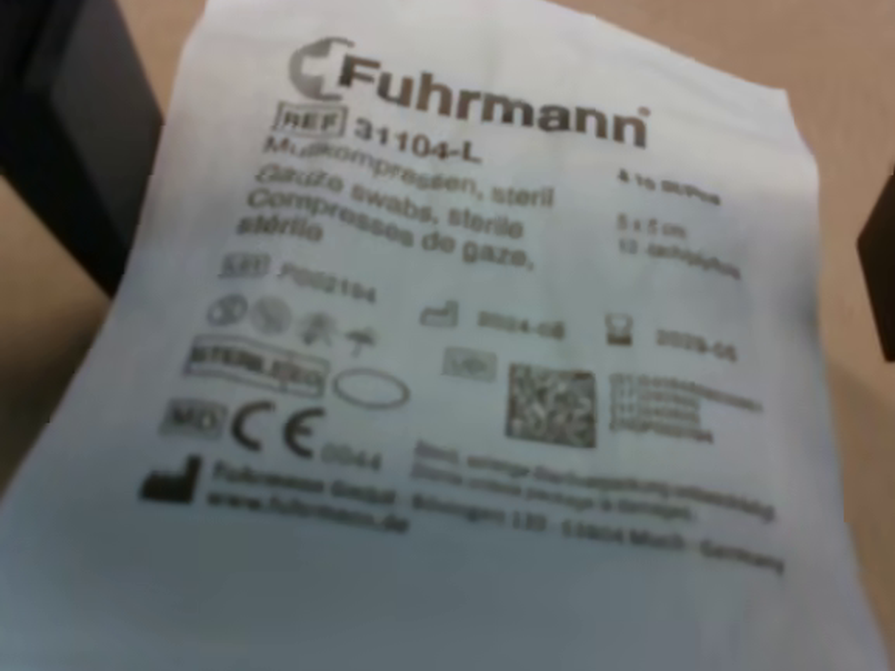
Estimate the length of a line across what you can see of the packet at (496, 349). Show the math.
Physical size ≈ 6.9 cm
Opposite edges: (93, 346), (819, 352)
Size in pixels = √((819 − 93)² + (352 − 346)²) = 726 px
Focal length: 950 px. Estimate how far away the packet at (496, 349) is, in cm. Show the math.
Depth = focal length × physical size ÷ size in pixels = 950 × 6.9 ÷ 726 = 9.0 cm
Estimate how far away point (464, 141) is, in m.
0.104
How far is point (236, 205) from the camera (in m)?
0.093
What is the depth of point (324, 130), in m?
0.101
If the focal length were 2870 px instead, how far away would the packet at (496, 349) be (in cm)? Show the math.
Depth = focal length × physical size ÷ size in pixels = 2870 × 6.9 ÷ 726 = 27.3 cm
